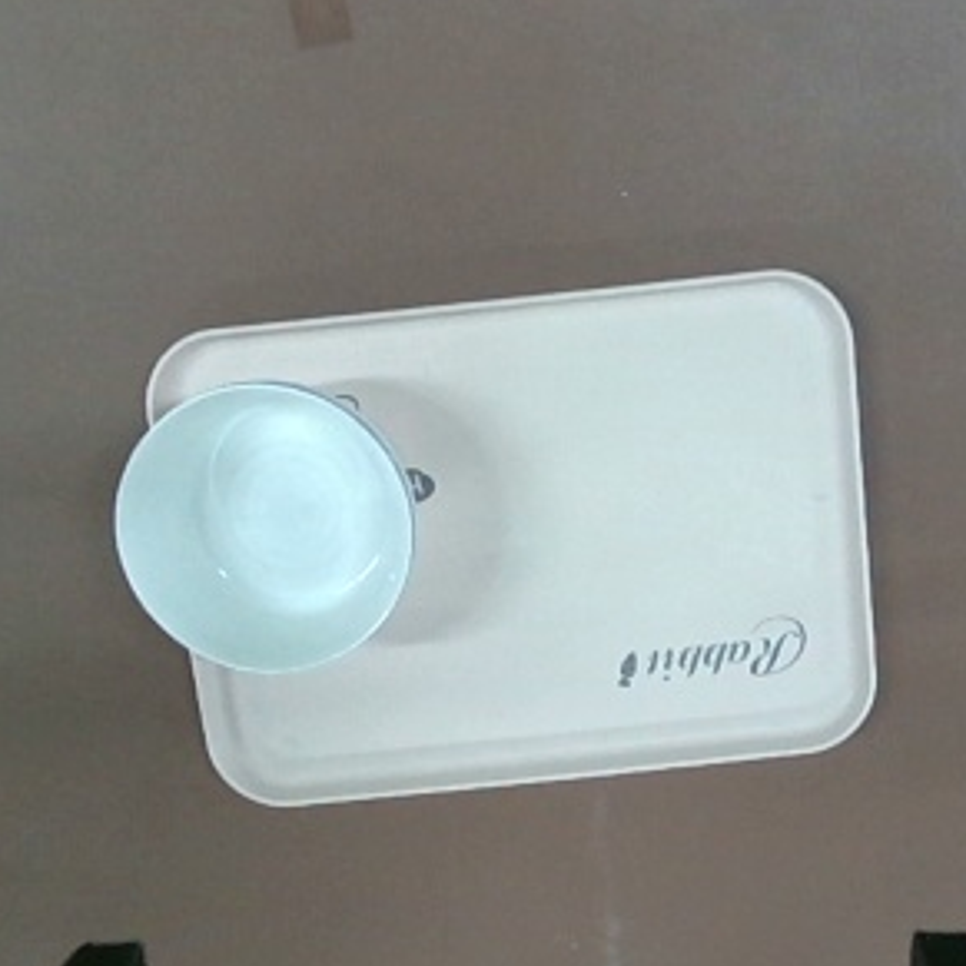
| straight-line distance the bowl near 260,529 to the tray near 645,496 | 16.8 cm |
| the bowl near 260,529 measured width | 11.9 cm |
